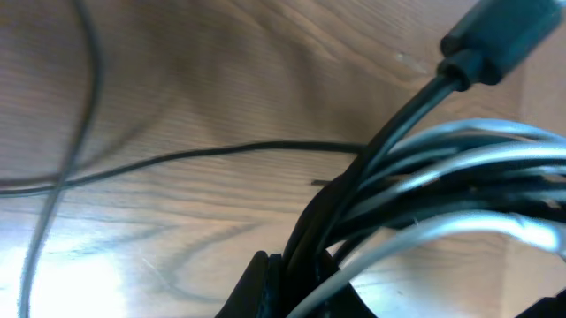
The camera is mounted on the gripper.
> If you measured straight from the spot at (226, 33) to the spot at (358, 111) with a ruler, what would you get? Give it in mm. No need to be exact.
Straight line: 180 millimetres.
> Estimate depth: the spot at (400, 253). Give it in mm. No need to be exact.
Around 426 millimetres.
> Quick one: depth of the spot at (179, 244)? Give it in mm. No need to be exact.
Its depth is about 233 millimetres.
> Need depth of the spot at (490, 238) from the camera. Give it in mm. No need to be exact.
About 627 millimetres.
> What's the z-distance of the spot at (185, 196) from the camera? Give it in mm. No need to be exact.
It's 232 millimetres away.
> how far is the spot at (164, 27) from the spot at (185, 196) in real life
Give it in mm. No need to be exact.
About 130 millimetres.
